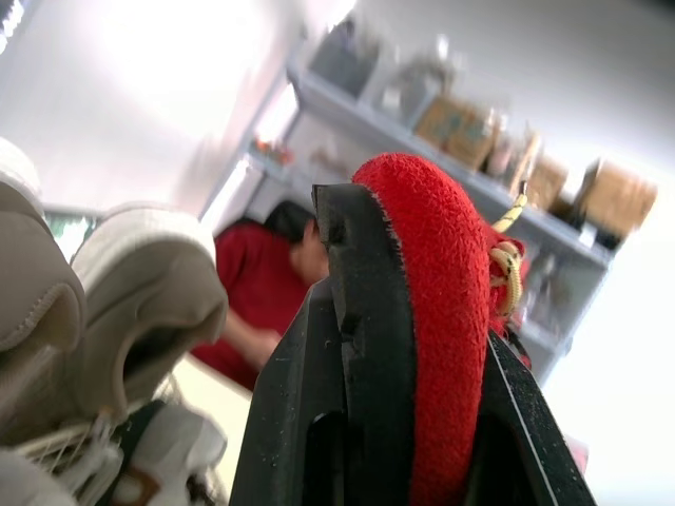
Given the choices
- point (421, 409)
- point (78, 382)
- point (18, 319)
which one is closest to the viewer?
point (421, 409)

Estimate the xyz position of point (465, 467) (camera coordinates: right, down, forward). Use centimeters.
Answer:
(1.7, 2.9, 5.6)

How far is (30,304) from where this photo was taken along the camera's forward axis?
0.132m

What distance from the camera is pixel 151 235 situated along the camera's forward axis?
0.252 metres

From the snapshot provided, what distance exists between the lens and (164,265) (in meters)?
0.240

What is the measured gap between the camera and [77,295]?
0.149 metres

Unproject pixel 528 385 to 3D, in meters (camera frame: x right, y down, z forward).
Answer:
(0.029, 0.020, 0.064)

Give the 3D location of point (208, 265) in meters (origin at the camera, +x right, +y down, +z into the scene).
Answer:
(-0.083, 0.008, 0.259)

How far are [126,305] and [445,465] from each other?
21.2 cm

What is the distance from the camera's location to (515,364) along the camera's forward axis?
0.068m

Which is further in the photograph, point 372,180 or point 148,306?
point 148,306

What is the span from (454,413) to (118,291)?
0.727 feet

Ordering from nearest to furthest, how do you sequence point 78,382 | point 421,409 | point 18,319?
point 421,409
point 18,319
point 78,382

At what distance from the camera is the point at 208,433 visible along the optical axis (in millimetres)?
266

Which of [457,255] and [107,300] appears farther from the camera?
[107,300]

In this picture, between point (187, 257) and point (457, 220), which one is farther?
point (187, 257)

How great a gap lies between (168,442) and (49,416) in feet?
0.219

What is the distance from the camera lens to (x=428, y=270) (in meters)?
0.059

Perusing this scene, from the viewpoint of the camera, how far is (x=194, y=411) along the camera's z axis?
0.908 ft

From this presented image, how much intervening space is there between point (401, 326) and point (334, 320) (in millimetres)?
19

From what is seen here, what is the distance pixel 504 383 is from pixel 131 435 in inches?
10.22

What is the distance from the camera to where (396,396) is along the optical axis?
0.055 meters

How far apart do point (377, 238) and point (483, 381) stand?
0.027 m
